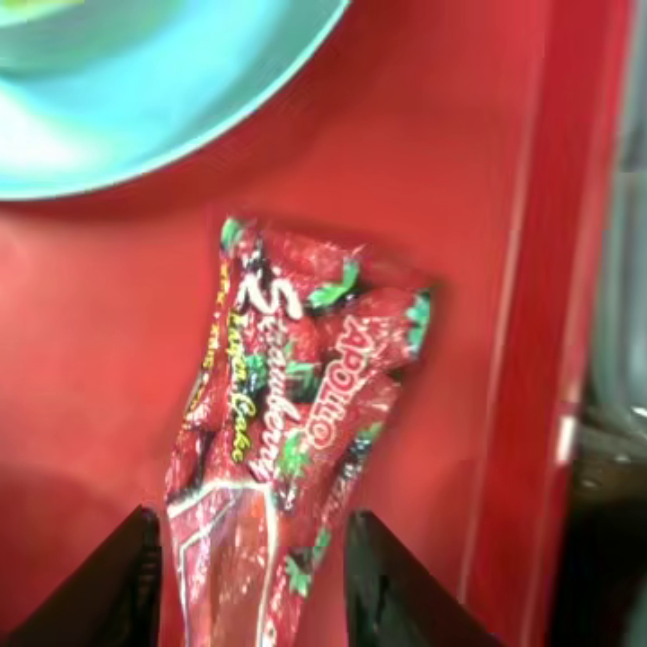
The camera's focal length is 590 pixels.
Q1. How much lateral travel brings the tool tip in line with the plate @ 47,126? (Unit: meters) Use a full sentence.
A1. Laterally, the plate @ 47,126 lies away from the gripper tips by 0.055 m to the left.

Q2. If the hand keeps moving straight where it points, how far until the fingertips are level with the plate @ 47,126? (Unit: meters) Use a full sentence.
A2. To be level with the plate @ 47,126, the gripper must still advance 0.090 m.

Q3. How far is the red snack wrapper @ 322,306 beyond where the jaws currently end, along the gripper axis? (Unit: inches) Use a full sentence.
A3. The forward distance from the fingertips along the tool axis to the red snack wrapper @ 322,306 is 2.4 in.

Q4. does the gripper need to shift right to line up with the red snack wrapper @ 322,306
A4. Yep

